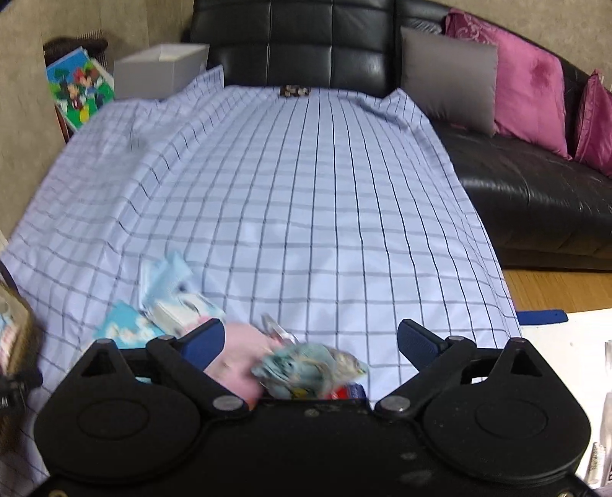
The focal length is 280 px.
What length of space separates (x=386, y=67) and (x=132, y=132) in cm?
94.3

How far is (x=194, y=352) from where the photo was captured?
0.310 feet

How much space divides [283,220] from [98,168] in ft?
1.445

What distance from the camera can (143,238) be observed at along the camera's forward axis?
37.0 centimetres

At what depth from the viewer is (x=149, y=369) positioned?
0.247 ft

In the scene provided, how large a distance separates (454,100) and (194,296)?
0.995 meters

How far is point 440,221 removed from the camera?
44.0cm

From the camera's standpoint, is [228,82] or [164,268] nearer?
[164,268]

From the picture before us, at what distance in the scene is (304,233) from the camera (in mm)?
399

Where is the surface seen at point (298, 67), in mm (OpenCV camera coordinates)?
(-60, -725, 948)

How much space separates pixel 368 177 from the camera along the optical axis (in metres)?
0.500

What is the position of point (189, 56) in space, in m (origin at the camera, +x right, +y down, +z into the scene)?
(-0.355, -0.561, 0.616)

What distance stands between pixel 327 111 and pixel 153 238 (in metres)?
0.592

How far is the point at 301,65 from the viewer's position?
0.946m

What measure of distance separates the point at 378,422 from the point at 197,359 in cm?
7.3

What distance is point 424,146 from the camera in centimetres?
68.8

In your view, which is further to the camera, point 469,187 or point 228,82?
point 228,82

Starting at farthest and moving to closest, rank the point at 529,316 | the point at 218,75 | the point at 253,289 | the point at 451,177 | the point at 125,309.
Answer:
the point at 218,75 → the point at 451,177 → the point at 529,316 → the point at 253,289 → the point at 125,309

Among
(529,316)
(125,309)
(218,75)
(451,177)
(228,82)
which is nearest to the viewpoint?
(125,309)

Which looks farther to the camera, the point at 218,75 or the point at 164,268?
the point at 218,75

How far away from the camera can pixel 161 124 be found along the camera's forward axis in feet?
1.772

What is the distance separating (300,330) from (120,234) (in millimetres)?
295

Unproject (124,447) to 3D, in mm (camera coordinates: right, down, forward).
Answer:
(-36, 37, 36)
